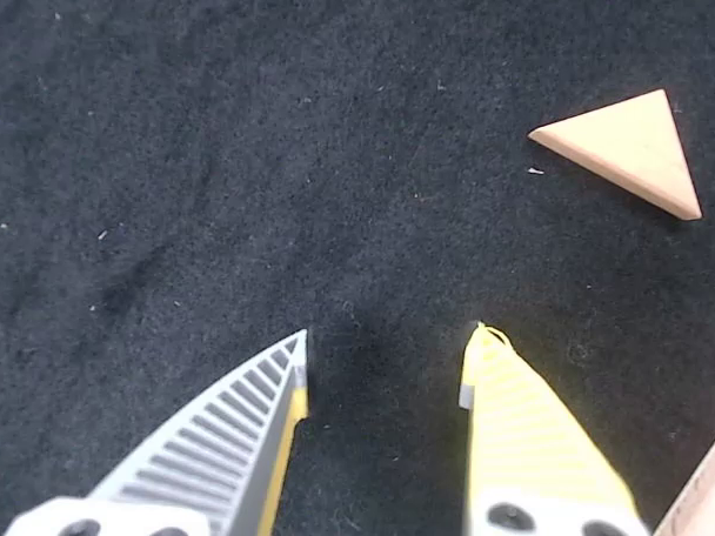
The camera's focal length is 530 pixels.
<question>I want to know how far the tan triangle at (630,149) is from the camera.</question>
<answer>0.139 m.</answer>
<question>What's the camera's distance to the spot at pixel (289,392)?</question>
<answer>0.109 m.</answer>
<question>Kindly provide the distance between the tray at (707,508) and the spot at pixel (697,174).</question>
<answer>0.088 m.</answer>
